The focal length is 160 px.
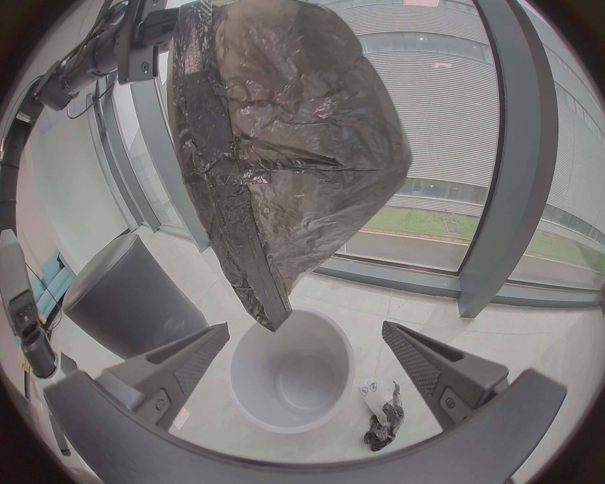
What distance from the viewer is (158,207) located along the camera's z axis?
5.045ft

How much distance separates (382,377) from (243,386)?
0.36 metres

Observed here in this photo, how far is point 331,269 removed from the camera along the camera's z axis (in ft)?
2.16

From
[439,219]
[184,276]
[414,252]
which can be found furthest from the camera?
[184,276]

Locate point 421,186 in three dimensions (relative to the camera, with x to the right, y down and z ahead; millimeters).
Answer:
(350, -166, 401)

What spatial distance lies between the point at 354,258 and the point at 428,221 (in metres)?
0.32

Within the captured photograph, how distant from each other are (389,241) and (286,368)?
0.55m

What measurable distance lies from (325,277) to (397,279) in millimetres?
288

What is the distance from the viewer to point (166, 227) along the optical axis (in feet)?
5.39

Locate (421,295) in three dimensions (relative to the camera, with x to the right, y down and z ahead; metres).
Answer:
(0.439, 0.194, 0.507)

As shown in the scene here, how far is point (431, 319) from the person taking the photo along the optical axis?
0.43m

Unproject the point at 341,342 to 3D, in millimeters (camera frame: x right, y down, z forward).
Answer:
(68, 175, 255)

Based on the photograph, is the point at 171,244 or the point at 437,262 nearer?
the point at 437,262

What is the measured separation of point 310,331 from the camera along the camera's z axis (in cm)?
35.0

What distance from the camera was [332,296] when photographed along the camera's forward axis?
23.78 inches

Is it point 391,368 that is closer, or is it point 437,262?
point 391,368

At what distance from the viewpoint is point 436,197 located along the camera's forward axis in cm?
39.4

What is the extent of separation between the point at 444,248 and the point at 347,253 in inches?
14.99

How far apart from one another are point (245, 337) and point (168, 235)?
1.85 meters

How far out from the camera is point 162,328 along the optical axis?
0.33 meters

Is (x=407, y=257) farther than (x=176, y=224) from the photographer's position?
No

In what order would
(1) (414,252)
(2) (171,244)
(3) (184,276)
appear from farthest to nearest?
(2) (171,244)
(3) (184,276)
(1) (414,252)

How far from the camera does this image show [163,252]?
3.982ft
